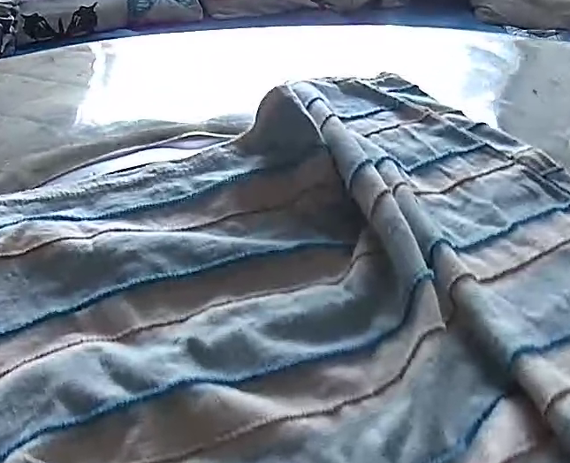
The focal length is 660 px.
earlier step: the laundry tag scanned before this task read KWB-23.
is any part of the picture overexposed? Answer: yes, there's a bright washed-out white patch on the surface behind the cloth.
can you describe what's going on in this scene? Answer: a rumpled cloth is spread over a pale surface, with a raised fold running down its right side. strong light glares off the surface behind it, and some patterned fabric shows along the top edge.
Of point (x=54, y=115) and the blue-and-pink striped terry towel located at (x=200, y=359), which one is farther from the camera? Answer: Point (x=54, y=115)
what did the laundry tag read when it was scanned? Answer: the laundry tag read KWB-23.
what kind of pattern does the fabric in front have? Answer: it has wide alternating stripes with stitched-looking lines along their edges.
